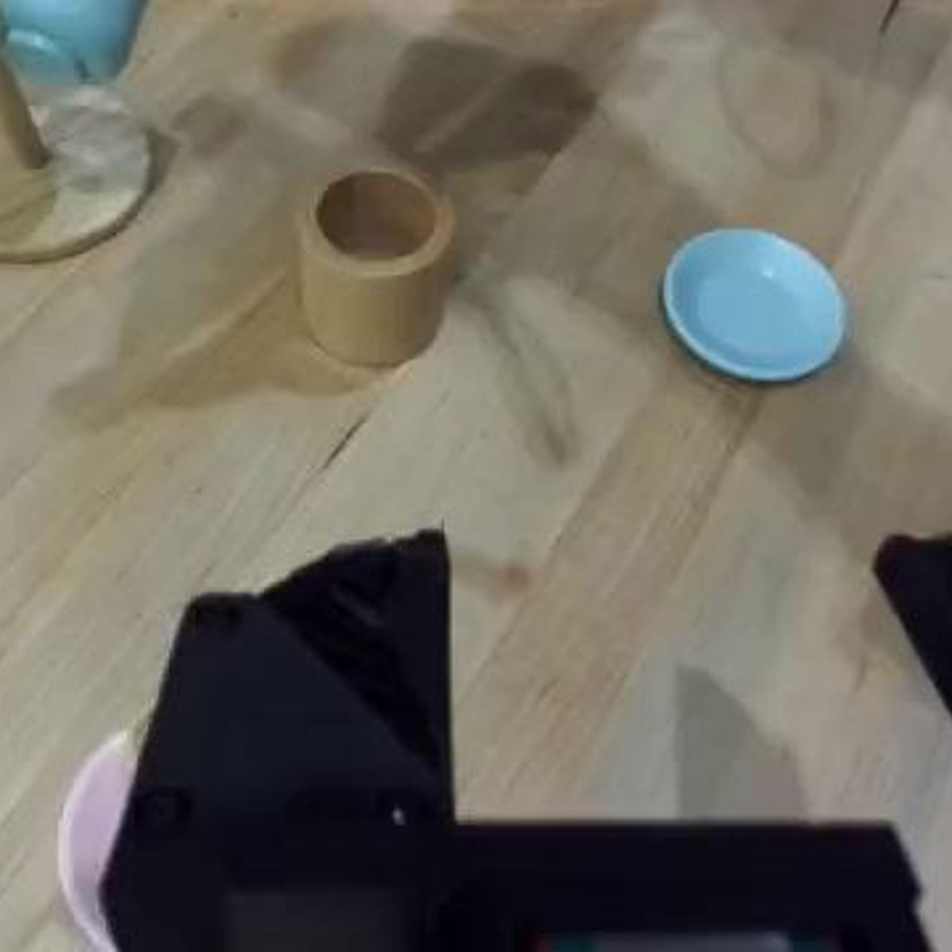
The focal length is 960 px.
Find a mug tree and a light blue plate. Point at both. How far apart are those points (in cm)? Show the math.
Mug tree: at (6, 120), depth ≈ 38.6 cm
Light blue plate: at (754, 302), depth ≈ 42.1 cm
Offset across the image ≈ 31.8 cm
Depth offset = 42.1 − 38.6 = 3.5 cm
Total distance = √(offset across the image² + depth offset²) = √(31.8² + 3.5²) = 32.0 cm
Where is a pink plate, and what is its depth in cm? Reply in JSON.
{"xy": [85, 834], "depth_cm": 29.5}
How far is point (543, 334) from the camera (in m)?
0.407
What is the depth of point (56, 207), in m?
0.403
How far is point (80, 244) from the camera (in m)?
0.400
